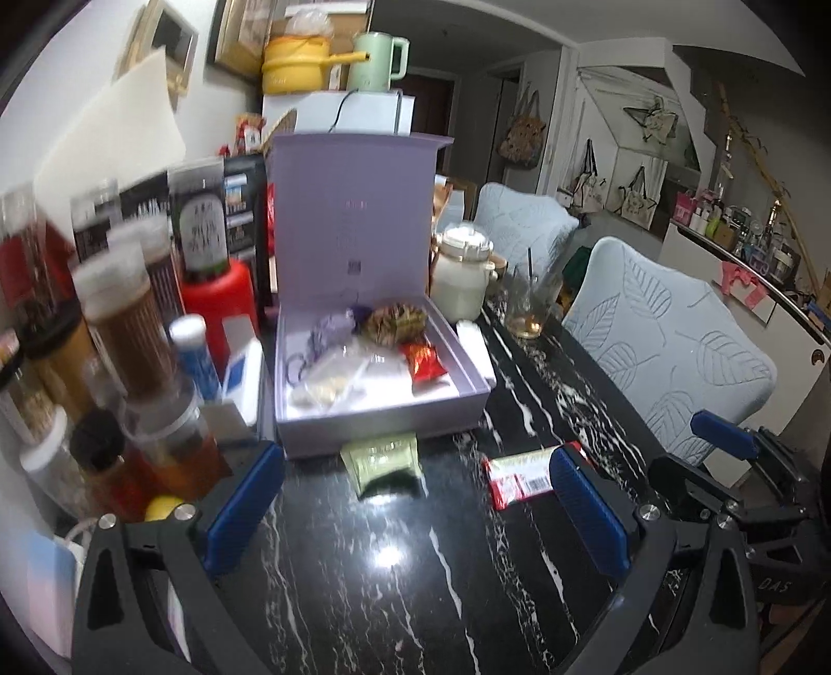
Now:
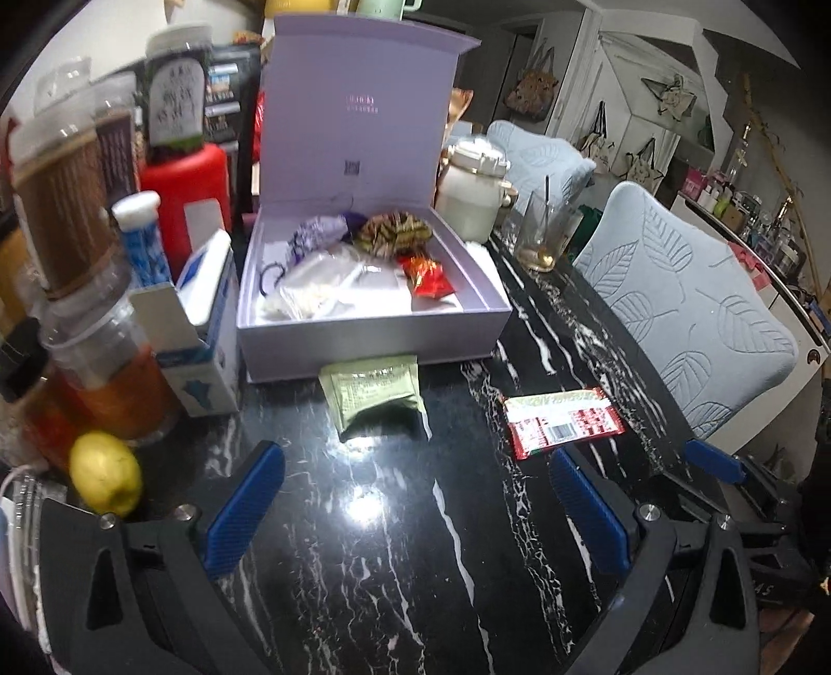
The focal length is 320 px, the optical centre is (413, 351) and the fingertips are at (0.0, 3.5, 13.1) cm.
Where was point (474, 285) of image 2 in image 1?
[462, 368]
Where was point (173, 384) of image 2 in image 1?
[230, 463]
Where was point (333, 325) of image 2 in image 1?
[349, 416]
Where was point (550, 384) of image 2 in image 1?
[531, 444]
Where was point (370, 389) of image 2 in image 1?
[380, 461]
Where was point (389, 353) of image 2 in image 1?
[394, 432]
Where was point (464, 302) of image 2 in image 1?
[456, 381]
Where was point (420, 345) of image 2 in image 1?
[418, 424]
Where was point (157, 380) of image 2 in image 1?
[217, 460]
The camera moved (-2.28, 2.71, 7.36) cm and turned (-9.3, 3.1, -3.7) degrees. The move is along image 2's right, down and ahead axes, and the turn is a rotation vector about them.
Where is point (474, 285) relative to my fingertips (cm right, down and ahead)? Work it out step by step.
In image 1: (462, 368)
Lens distortion: small
With the camera's turn undone = (462, 368) rotated by (9.3, -3.1, 3.7) degrees = (445, 319)
Disparity in y = 319 − 285 = 34 px
Pixels from centre = 319 − 351 = -32 px
Depth = (focal length × move down − pixels from centre × move ahead) / disparity = (320 × 2.71 − (-32) × 7.36) / 34 = (867.2 − (-235.52)) / 34 = 1102.72 / 34 = 32.4 cm
Right of the camera ≈ 6.3 cm
Down from the camera ≈ -6.8 cm
Offset = (right, down, depth) − fingertips = (6.3, -6.8, 32.4) − (0.0, 3.5, 13.1) = (6.3, -10.3, 19.3) cm
Between the fingers? no
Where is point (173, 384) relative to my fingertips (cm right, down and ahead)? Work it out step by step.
In image 1: (230, 463)
Lens distortion: too large to triangulate
Depth by eye ≈ 16.5 cm
Right of the camera ≈ -15.8 cm
Down from the camera ≈ 2.2 cm
Offset = (right, down, depth) − fingertips = (-15.8, 2.2, 16.5) − (0.0, 3.5, 13.1) = (-15.8, -1.3, 3.4) cm
Between the fingers? no
